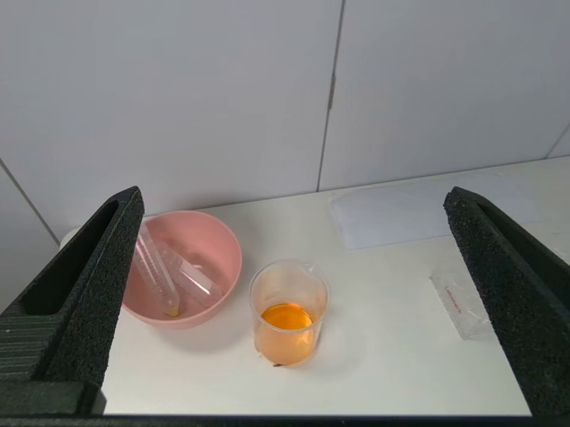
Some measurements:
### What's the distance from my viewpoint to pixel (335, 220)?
57.1 centimetres

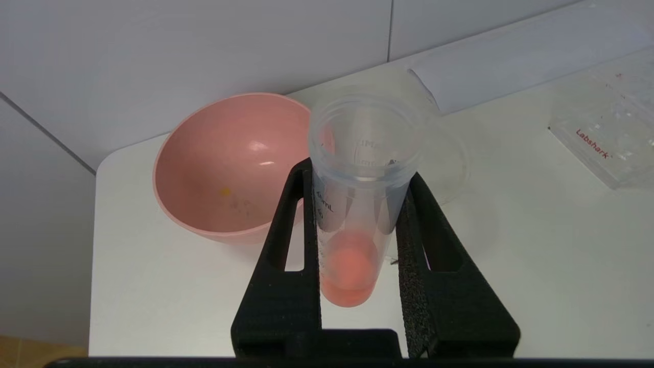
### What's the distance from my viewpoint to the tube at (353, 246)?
11.6 centimetres

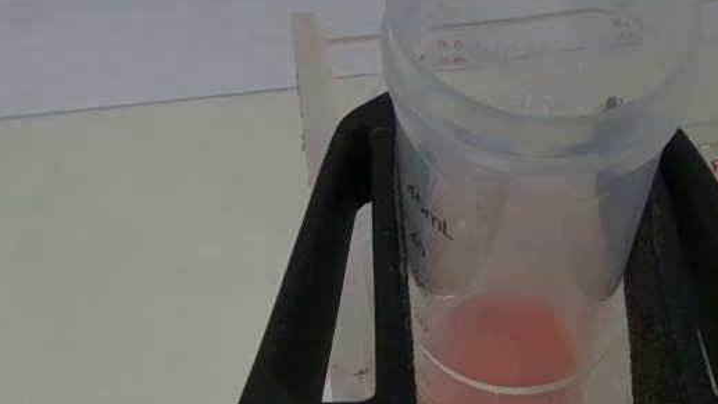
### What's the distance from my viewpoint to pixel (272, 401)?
8.1 centimetres

